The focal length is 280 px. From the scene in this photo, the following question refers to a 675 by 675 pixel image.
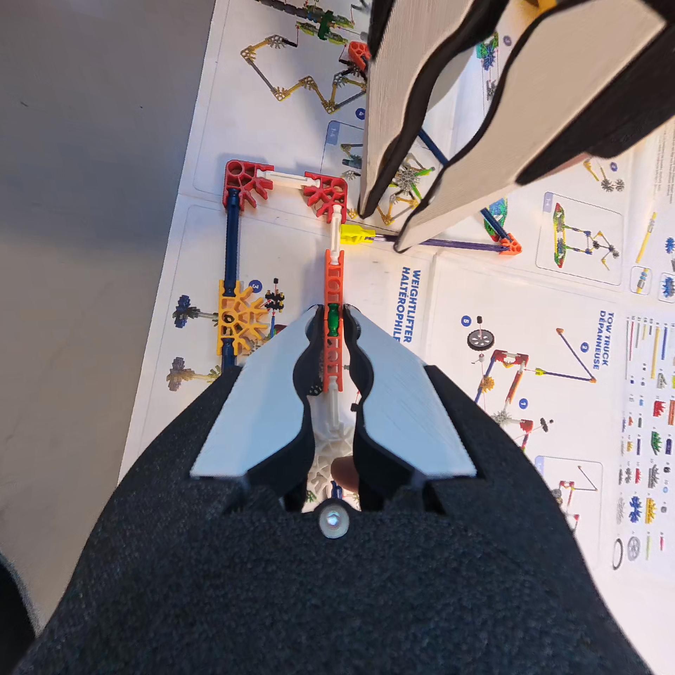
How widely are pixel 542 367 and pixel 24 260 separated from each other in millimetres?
285

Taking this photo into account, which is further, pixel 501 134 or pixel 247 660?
pixel 501 134

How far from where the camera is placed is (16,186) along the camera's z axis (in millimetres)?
129

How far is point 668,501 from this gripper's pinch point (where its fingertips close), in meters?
0.268

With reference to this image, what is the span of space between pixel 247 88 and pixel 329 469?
0.686ft

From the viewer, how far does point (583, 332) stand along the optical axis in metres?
0.190

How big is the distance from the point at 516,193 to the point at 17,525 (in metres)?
0.315

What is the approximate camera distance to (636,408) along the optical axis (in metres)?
0.196

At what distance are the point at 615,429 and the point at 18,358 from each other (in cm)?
33.9

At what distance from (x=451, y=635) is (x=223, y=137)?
0.650ft

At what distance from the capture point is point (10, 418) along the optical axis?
0.125 m

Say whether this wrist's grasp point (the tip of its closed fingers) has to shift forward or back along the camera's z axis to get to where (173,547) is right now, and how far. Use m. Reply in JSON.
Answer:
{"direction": "back", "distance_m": 0.105}

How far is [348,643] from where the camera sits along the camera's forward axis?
3.9 cm

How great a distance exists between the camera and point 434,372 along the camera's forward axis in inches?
3.62

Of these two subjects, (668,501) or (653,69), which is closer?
(653,69)

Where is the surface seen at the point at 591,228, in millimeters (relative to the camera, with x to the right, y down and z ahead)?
(174, -75, 194)

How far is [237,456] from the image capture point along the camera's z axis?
6.7cm

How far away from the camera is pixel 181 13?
0.481ft

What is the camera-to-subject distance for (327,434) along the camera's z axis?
0.500 ft

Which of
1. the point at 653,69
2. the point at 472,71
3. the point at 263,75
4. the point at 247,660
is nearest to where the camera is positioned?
the point at 247,660

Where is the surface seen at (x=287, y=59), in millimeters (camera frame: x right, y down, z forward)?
(-28, -154, 157)

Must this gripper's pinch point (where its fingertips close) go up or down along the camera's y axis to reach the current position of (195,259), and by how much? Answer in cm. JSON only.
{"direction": "up", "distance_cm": 2.5}

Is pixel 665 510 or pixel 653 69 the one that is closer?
pixel 653 69

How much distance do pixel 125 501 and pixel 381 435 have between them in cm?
5.7

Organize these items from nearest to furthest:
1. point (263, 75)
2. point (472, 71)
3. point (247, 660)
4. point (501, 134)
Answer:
point (247, 660), point (501, 134), point (263, 75), point (472, 71)

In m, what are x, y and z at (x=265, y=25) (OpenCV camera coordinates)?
(-0.040, -0.171, 0.155)

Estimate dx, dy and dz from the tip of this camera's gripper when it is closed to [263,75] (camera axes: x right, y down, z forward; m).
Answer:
(-0.040, -0.128, 0.001)
